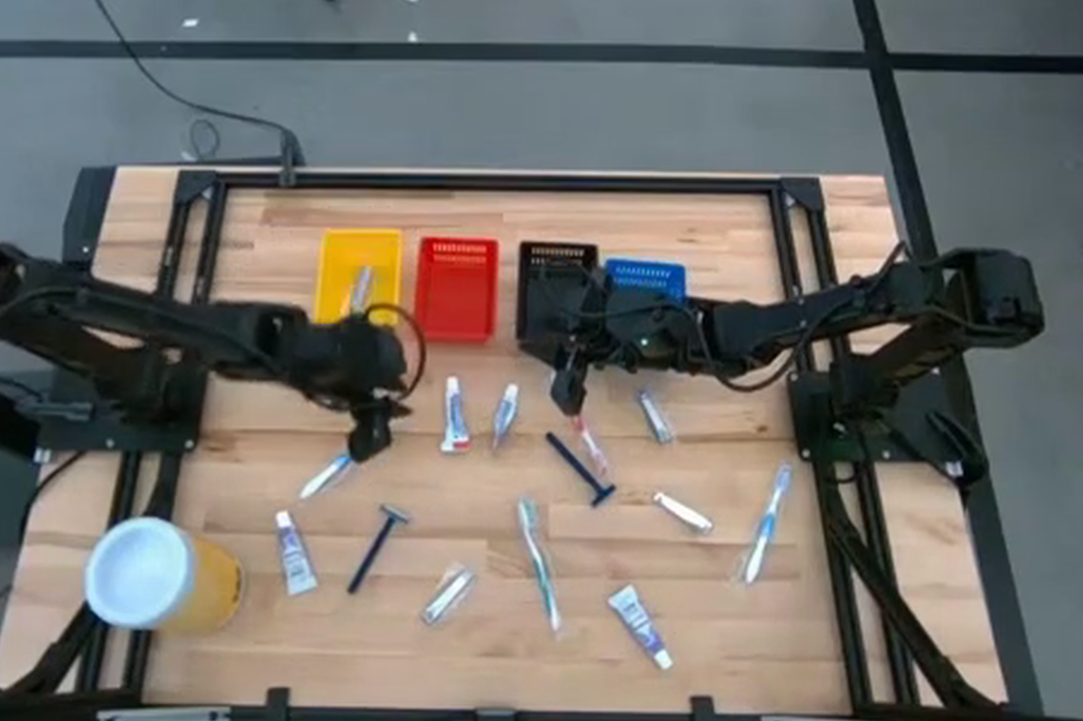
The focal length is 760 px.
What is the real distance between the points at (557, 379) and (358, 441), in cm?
23.3
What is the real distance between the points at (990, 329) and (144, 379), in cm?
87.5
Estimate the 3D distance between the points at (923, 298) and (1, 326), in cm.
82.8
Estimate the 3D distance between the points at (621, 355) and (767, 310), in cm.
16.7
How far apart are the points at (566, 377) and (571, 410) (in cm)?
4.4
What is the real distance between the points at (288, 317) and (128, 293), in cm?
15.7
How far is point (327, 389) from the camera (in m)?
0.845
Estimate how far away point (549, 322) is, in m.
0.960
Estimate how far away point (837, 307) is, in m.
0.729
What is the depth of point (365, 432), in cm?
84.8
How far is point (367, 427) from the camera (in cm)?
84.8
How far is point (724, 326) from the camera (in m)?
0.810
